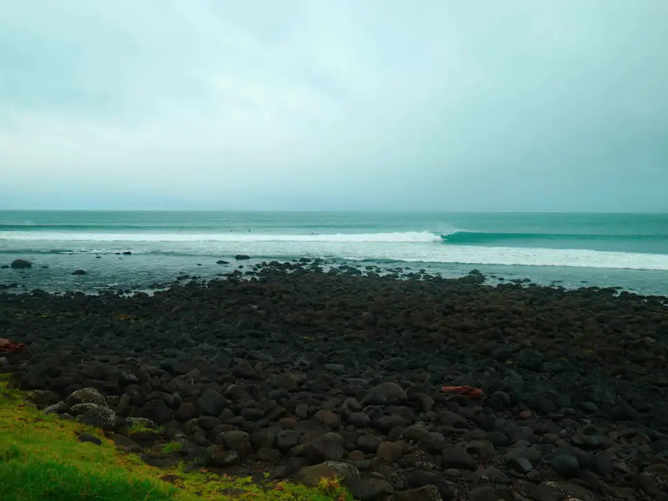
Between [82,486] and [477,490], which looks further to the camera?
[477,490]

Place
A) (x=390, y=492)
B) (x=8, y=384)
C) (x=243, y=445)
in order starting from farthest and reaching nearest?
1. (x=8, y=384)
2. (x=243, y=445)
3. (x=390, y=492)

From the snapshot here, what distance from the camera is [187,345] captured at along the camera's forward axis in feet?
30.6

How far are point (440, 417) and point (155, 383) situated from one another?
12.1 feet

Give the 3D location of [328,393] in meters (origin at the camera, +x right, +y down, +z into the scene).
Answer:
(-0.08, 1.96, 6.59)

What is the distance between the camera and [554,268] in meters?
25.3

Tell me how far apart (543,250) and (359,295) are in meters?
24.0

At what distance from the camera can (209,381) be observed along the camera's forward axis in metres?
6.72

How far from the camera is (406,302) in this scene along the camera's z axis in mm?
14194

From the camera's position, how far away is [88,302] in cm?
1388

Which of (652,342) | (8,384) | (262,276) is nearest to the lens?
(8,384)

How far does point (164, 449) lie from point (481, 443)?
3175 mm

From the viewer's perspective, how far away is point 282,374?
712 cm

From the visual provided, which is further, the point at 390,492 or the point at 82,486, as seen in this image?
the point at 390,492

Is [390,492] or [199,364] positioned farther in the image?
[199,364]

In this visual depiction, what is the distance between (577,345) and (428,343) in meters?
2.99

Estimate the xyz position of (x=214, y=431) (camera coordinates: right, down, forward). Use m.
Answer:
(-1.27, 1.91, 5.01)

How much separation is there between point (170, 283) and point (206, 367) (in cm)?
1166

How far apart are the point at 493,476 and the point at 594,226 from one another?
74229 millimetres

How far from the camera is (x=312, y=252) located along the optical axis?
32.8 m

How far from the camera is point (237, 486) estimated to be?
393 cm

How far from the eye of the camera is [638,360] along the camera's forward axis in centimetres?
939

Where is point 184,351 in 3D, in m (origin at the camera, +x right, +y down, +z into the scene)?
(-2.78, 1.86, 8.74)
